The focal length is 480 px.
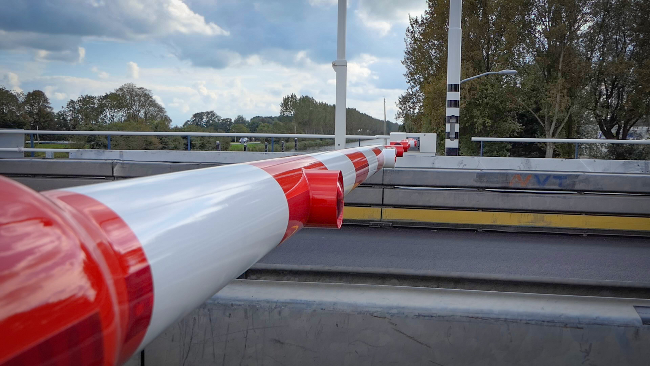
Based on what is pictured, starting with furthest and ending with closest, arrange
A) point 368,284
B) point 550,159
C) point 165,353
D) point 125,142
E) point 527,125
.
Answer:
point 527,125
point 125,142
point 550,159
point 368,284
point 165,353

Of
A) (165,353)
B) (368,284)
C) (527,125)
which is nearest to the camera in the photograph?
(165,353)

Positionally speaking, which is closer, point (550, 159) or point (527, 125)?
point (550, 159)

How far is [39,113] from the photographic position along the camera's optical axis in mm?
32000

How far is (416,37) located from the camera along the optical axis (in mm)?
41500

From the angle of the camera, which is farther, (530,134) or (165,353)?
(530,134)

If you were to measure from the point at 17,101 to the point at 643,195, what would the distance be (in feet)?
110

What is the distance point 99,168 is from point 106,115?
123 ft

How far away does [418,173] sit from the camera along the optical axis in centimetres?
575

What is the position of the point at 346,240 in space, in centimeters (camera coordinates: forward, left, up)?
(516, -23, -61)

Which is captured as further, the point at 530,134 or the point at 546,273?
the point at 530,134

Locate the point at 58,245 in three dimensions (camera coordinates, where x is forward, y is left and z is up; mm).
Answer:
(442, 243, -57)

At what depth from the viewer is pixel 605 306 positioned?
6.93 feet

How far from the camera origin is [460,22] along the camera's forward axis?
1282 centimetres

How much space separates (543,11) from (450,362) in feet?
128

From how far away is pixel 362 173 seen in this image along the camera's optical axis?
2.75 metres

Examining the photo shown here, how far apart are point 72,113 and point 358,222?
3834 cm

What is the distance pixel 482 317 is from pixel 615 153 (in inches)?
1303

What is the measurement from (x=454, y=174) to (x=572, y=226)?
4.58 ft

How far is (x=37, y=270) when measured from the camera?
42cm

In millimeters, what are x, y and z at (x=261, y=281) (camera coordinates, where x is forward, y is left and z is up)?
(2363, 310, -480)

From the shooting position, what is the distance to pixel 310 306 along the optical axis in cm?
213

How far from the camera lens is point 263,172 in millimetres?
1232
